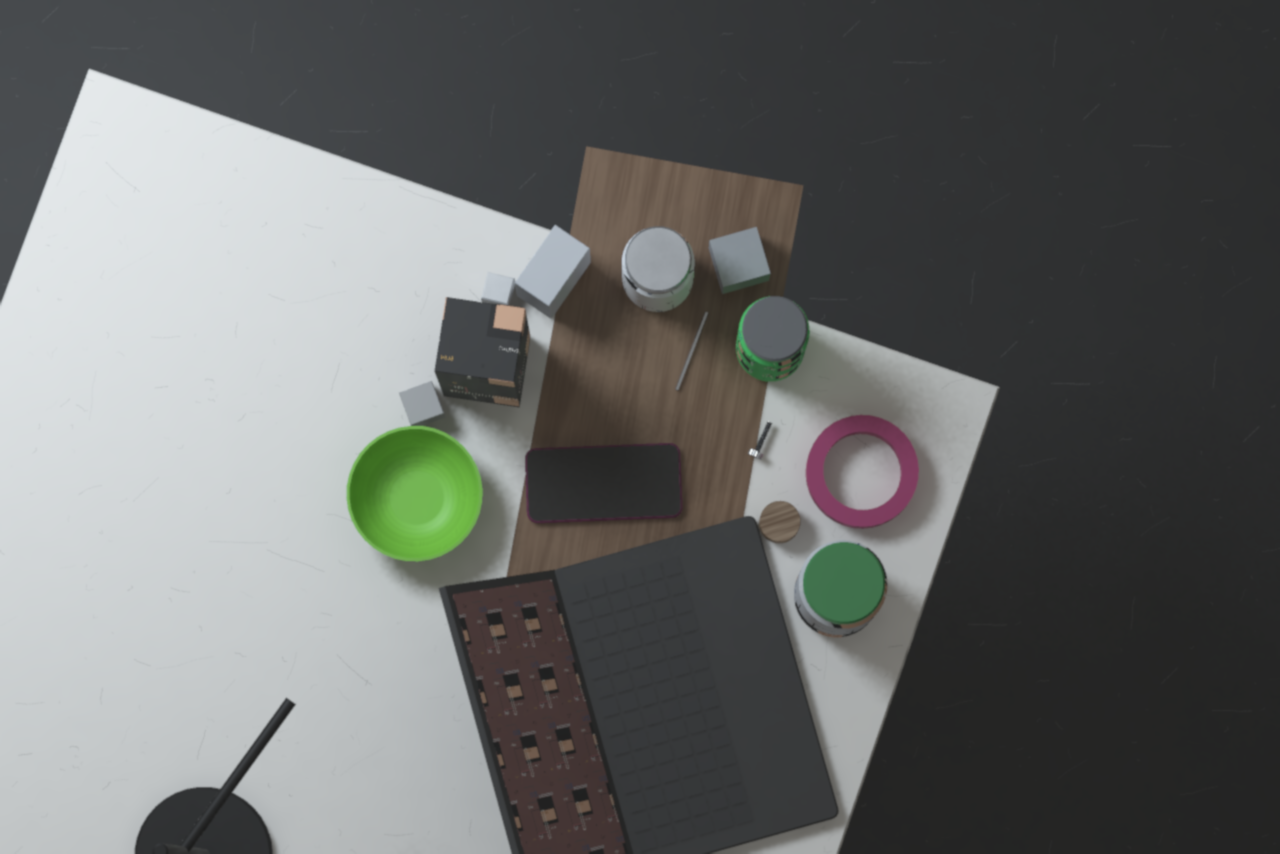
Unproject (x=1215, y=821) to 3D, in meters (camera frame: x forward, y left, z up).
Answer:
(4.678, -0.655, -0.449)

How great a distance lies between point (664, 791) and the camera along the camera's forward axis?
3.935m

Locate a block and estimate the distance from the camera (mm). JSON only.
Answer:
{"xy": [422, 404], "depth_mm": 3957}

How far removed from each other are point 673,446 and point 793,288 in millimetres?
804

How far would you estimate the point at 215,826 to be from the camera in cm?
393.0

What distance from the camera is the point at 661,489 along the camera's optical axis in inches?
156.40

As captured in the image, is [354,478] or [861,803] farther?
[861,803]

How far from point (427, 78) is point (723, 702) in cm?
111.6

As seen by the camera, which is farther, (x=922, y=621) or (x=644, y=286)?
(x=922, y=621)

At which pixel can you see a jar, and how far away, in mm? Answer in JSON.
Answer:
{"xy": [772, 338], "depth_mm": 3857}

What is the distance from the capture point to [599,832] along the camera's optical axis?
389.1 cm

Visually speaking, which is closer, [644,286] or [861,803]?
[644,286]

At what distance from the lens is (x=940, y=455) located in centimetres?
398.6

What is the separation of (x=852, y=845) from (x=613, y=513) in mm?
850

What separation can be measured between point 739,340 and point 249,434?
49.1 cm

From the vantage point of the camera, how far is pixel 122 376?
3.994 m

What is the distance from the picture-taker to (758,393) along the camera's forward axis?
3992 mm

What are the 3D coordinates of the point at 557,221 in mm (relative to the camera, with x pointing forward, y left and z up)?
(4757, 96, 238)

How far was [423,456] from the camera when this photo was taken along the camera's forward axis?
156.52 inches
